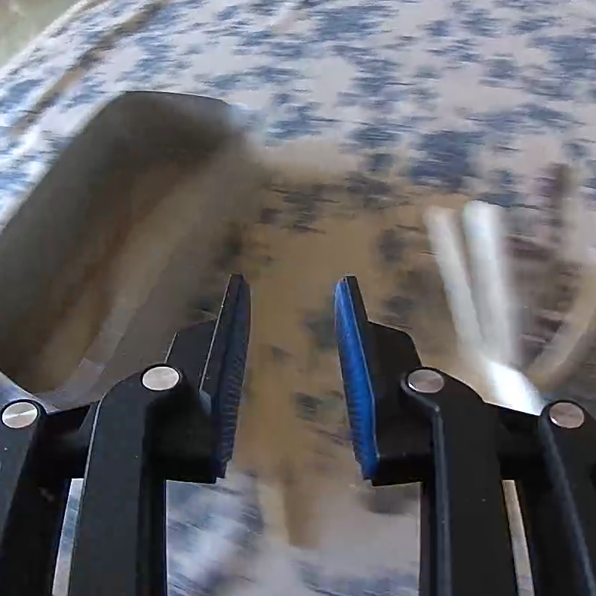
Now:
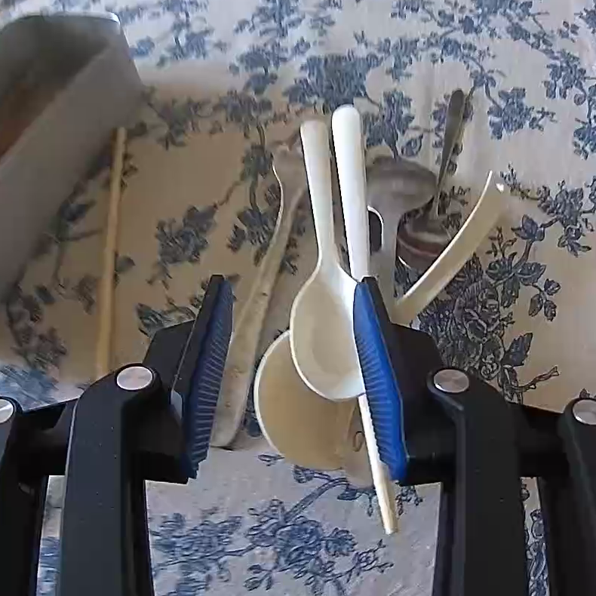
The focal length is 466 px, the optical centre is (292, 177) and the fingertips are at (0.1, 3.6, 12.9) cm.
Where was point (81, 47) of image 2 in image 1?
[200, 129]
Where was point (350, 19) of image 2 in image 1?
[447, 90]
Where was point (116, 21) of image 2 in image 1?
[222, 96]
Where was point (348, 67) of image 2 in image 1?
[456, 144]
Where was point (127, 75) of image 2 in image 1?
[255, 159]
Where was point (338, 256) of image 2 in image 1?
[480, 342]
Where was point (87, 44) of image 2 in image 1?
[208, 127]
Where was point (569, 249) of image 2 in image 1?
out of view
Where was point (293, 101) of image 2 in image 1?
[410, 182]
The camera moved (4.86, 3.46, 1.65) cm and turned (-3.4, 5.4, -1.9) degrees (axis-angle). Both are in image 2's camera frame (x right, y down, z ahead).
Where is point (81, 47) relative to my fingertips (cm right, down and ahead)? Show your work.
Same point in image 1: (200, 129)
Lens distortion: too large to triangulate
Depth ~ 29.6 cm
Right of the camera ~ -14.8 cm
Down from the camera ~ -9.2 cm
Offset = (right, down, depth) - fingertips = (-14.8, -9.2, 29.6) - (0.1, 3.6, 12.9) = (-14.9, -12.8, 16.7) cm
Would the fingertips close on that exact spot? no
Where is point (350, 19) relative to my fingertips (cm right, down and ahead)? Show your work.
Same point in image 1: (447, 90)
Lens distortion: too large to triangulate
Depth ~ 34.3 cm
Right of the camera ~ 4.5 cm
Down from the camera ~ -12.2 cm
Offset = (right, down, depth) - fingertips = (4.5, -12.2, 34.3) - (0.1, 3.6, 12.9) = (4.4, -15.8, 21.4) cm
Would the fingertips close on that exact spot? no
